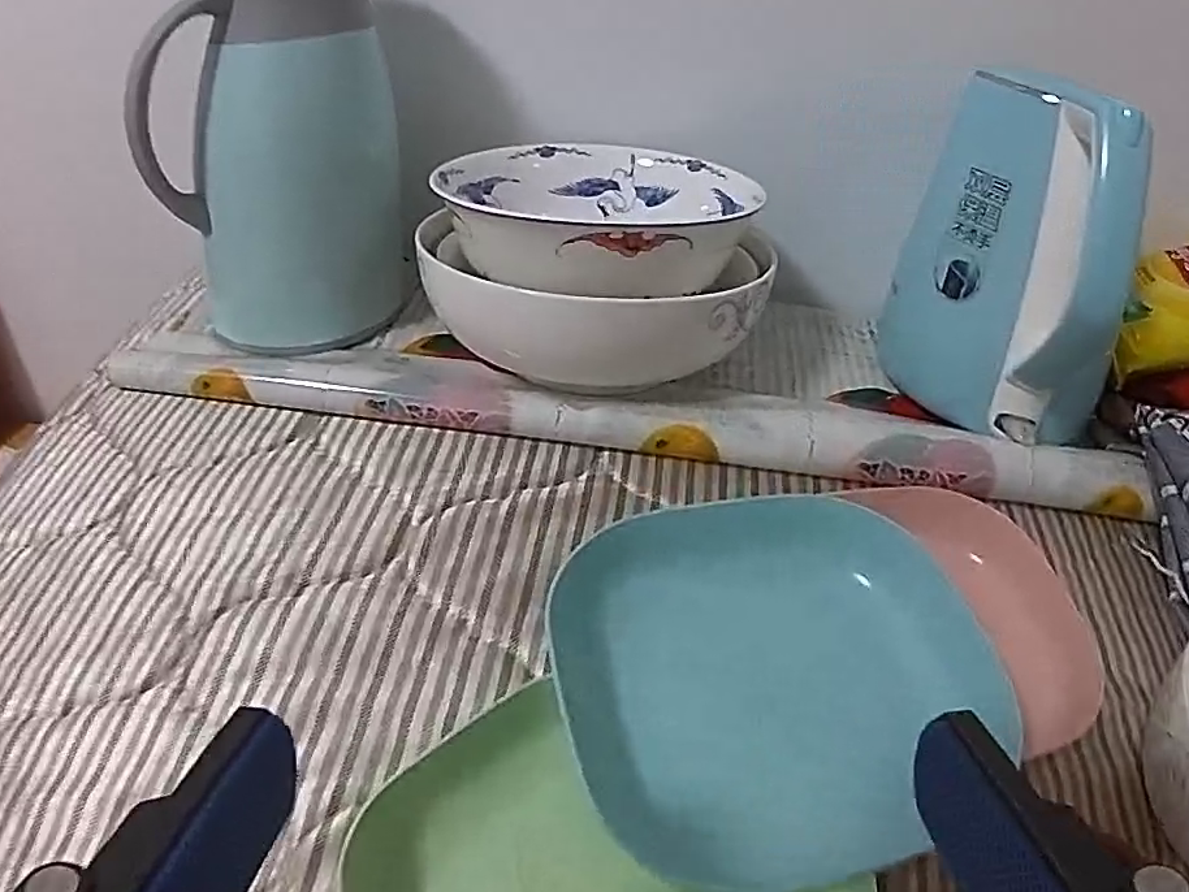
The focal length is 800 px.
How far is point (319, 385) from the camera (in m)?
0.39
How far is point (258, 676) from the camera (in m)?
0.28
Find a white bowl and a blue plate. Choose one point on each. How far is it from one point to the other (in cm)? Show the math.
White bowl: at (600, 346), depth ≈ 36.3 cm
Blue plate: at (751, 662), depth ≈ 26.3 cm
Difference across the image ≈ 13.5 cm
Depth difference = 36.3 − 26.3 = 10.0 cm
Straight-line distance = √(difference across the image² + depth difference²) = √(13.5² + 10.0²) = 16.8 cm
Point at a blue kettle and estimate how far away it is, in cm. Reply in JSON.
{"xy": [295, 157], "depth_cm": 37.5}
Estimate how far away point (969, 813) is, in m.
0.09
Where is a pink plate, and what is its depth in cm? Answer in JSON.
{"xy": [1047, 650], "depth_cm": 30.0}
